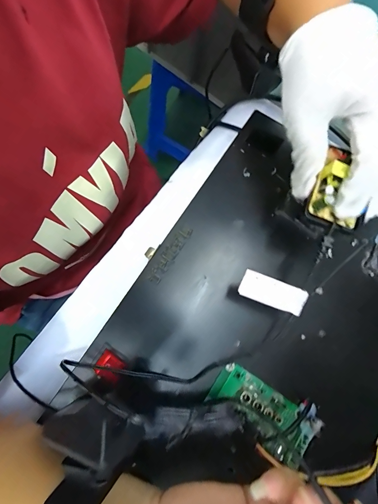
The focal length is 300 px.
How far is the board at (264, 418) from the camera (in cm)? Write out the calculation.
Edges: (212, 384), (312, 441)
Physical span ≈ 8.8 cm
Apparent span = √((312 - 212)² + (441 - 384)²) = 115 px
Distance from the camera = focal length × physical span / apparent span = 300 × 8.8 / 115 = 23.0 cm
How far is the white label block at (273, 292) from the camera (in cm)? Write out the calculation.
Edges: (241, 280), (304, 305)
Physical span ≈ 5.0 cm
Apparent span = √((304 - 241)² + (305 - 280)²) = 68 px
Distance from the camera = focal length × physical span / apparent span = 300 × 5.0 / 68 = 22.1 cm
